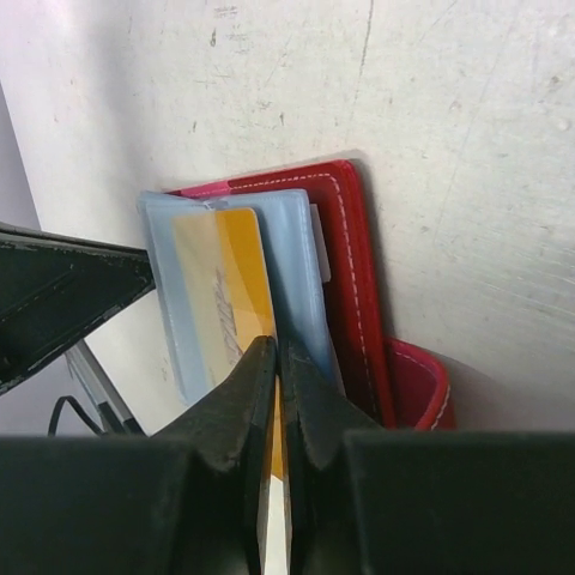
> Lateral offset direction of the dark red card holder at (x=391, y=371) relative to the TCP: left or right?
right
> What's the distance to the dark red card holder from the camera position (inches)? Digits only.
4.8
